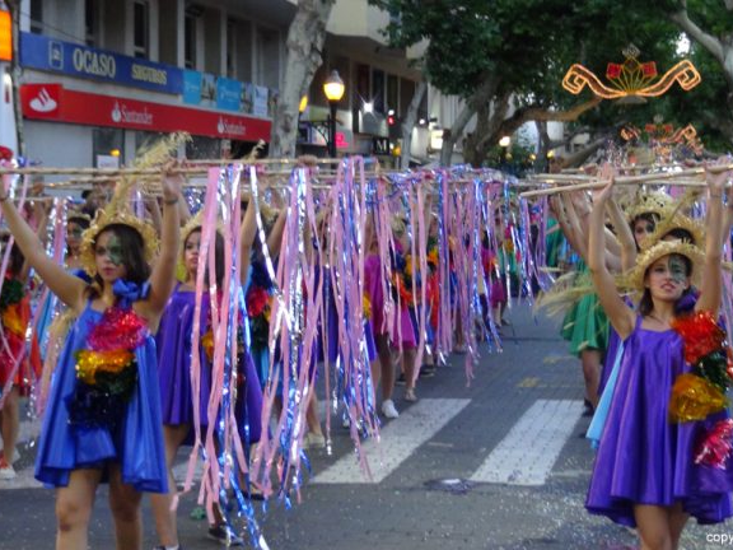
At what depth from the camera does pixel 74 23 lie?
23977mm

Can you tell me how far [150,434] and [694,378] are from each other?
218cm

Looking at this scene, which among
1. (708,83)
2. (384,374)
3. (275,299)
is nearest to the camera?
(275,299)

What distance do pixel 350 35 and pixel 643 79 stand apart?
764 cm

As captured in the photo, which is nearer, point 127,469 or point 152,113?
point 127,469

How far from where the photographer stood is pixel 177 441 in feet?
24.9

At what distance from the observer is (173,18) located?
91.1 ft

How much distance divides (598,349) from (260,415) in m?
4.37

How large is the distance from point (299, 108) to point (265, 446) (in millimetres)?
12426

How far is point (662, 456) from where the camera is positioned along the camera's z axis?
19.7 ft

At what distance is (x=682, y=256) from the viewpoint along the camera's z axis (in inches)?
251

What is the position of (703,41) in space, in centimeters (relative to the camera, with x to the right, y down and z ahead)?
(544, -377, 2459)

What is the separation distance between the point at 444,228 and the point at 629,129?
36.5 m

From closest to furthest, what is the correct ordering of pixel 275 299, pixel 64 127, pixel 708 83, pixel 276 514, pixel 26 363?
pixel 275 299 → pixel 276 514 → pixel 26 363 → pixel 64 127 → pixel 708 83

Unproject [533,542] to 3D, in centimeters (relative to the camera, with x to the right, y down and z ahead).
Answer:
(86, 137, 780)

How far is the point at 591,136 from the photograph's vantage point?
5958 centimetres

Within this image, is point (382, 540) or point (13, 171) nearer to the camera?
point (13, 171)

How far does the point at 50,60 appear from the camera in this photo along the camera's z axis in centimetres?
2226

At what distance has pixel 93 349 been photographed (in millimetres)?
6100

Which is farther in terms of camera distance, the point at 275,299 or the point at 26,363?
the point at 26,363

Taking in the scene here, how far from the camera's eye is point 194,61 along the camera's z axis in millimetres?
29671

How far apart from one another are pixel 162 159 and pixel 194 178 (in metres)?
1.54

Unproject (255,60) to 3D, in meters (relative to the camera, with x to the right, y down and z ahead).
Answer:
(-2.42, -4.65, 32.99)
